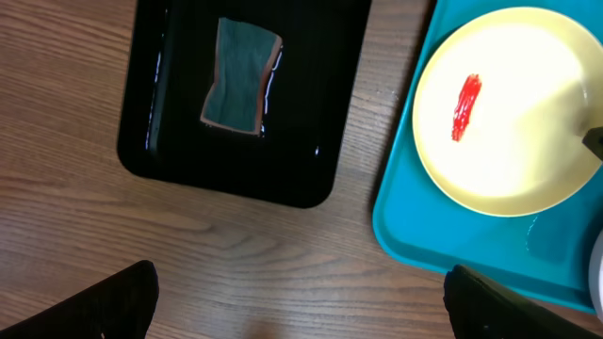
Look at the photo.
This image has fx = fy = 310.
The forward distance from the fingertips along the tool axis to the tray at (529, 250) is 0.173 metres.
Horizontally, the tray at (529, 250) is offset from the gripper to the right.
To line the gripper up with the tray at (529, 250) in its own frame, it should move 0.233 metres to the right and 0.139 metres down.
